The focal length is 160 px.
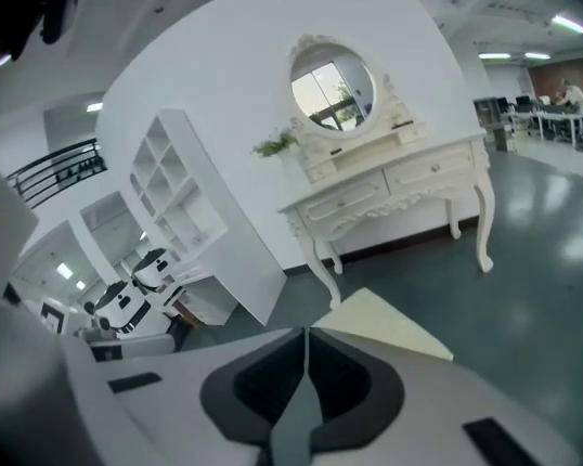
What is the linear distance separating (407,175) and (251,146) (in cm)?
112.7

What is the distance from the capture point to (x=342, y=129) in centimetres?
89.4

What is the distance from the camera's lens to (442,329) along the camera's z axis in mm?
561

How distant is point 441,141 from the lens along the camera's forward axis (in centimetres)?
47.1

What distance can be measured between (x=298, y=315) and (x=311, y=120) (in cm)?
139.9

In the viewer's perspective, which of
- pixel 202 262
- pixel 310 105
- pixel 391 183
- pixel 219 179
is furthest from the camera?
pixel 219 179

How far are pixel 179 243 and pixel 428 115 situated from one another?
2559mm

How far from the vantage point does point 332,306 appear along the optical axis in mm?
1060

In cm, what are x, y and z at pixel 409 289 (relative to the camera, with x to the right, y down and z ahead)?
(76.8, 36.7, 88.0)

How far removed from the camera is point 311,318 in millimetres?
1129

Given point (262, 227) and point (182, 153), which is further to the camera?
point (262, 227)

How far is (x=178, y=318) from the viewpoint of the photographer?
1850 mm

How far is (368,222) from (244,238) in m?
1.08

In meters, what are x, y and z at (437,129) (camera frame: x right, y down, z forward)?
(0.905, -0.686, 0.725)

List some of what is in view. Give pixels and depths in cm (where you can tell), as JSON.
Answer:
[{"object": "oval mirror", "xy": [332, 87]}, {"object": "dressing table", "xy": [390, 181], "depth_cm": 61.1}]

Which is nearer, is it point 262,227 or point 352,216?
point 352,216

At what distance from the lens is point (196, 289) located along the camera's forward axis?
1504mm

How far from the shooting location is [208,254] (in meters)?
1.13
